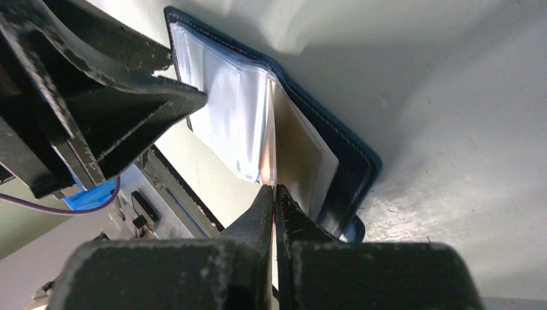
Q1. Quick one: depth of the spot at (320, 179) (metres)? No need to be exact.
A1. 0.15 metres

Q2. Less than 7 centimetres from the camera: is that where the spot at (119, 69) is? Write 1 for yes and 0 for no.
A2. 0

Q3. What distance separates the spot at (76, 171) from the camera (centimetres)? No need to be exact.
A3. 13 centimetres

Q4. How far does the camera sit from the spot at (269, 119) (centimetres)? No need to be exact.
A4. 16 centimetres

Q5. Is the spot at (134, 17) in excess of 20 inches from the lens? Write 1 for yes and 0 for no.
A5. 0

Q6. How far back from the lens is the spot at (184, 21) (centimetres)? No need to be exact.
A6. 17 centimetres

